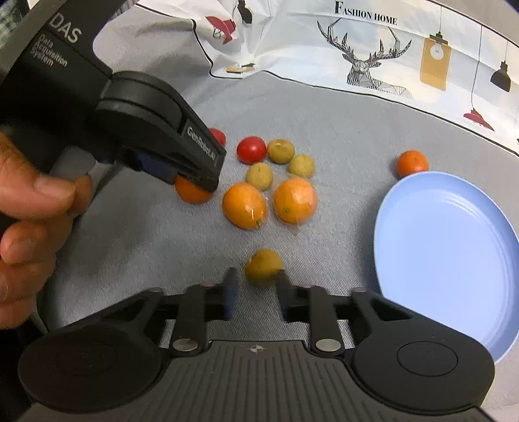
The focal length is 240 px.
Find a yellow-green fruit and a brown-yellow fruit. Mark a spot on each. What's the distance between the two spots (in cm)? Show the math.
Yellow-green fruit: pixel (260, 176), depth ≈ 22.5 cm
Brown-yellow fruit: pixel (280, 150), depth ≈ 24.2 cm
Gap in the image plane ≈ 3.7 cm
Depth gap = 24.2 - 22.5 = 1.7 cm
Distance = √(gap in the image plane² + depth gap²) = √(3.7² + 1.7²) = 4.1 cm
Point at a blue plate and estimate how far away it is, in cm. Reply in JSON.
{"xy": [447, 246], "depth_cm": 17.9}
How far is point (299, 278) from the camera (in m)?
0.186
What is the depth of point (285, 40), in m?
0.409
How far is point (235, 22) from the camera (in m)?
0.354
